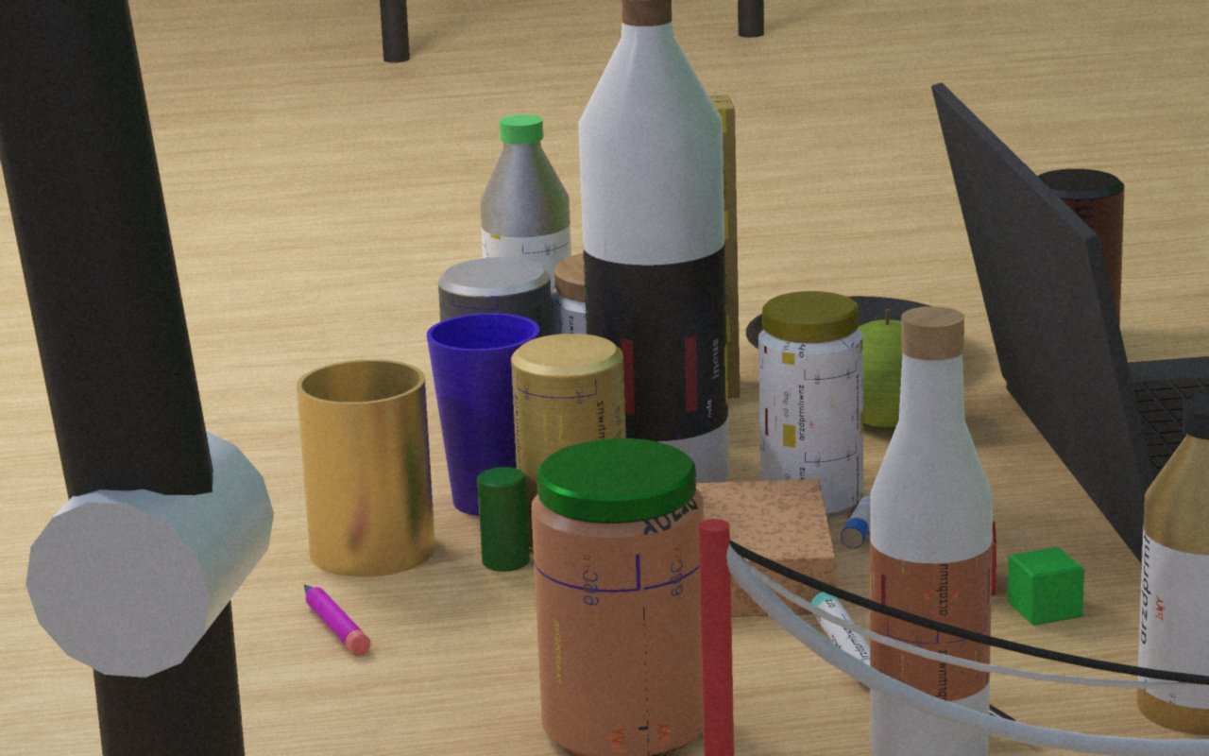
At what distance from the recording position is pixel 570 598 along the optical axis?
1333 mm

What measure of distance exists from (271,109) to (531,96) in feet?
0.839

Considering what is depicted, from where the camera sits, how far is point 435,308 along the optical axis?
2049 mm

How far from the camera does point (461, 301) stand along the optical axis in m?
1.744

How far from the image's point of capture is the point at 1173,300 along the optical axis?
2008 millimetres

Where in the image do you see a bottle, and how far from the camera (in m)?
(930, 546), 1.298 m

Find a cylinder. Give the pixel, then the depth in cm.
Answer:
(503, 519), 157.5 cm

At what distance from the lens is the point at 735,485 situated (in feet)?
5.279

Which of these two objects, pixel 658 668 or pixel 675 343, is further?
pixel 675 343

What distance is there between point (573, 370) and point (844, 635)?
23.0cm

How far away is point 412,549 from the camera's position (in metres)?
1.593

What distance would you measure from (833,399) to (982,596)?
313 millimetres

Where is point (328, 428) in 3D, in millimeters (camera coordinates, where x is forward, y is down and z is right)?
(1560, 29, -160)

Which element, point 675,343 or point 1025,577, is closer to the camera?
point 1025,577

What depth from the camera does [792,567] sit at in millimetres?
1508

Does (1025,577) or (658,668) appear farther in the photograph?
(1025,577)

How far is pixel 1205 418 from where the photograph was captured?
1.329 m

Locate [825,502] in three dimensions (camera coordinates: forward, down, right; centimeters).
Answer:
(163.5, 7.6, 13.5)

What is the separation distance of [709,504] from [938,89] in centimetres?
35.1
